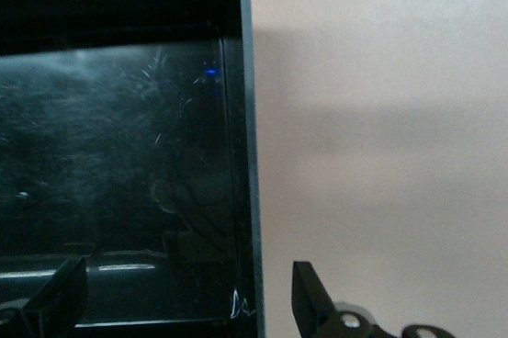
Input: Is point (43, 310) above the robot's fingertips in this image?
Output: No.
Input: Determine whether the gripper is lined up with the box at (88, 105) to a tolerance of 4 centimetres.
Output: No.
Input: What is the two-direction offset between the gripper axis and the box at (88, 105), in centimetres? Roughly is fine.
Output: 8 centimetres to the left, then 7 centimetres up.
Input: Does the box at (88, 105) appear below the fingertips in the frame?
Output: No.
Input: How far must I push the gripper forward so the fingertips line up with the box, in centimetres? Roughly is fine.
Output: Roughly 9 centimetres.
